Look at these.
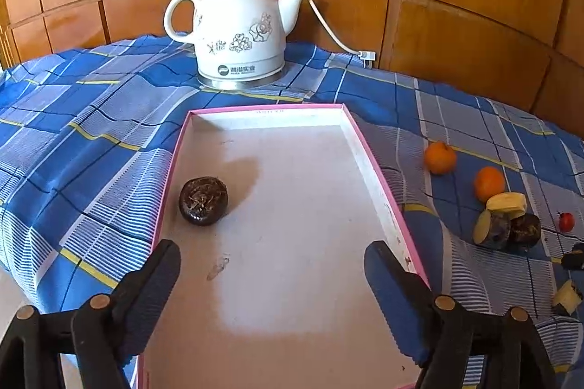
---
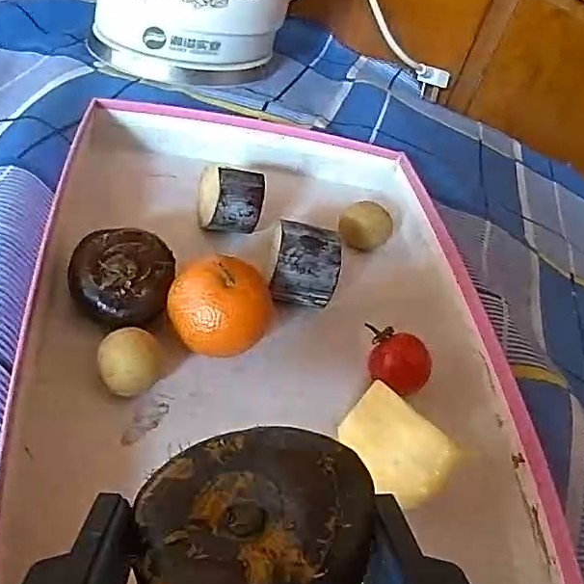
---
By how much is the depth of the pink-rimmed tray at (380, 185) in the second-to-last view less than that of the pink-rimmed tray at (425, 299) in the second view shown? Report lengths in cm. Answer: 5.0 centimeters
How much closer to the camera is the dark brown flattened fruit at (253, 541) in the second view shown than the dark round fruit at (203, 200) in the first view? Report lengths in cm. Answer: 12.7 centimeters
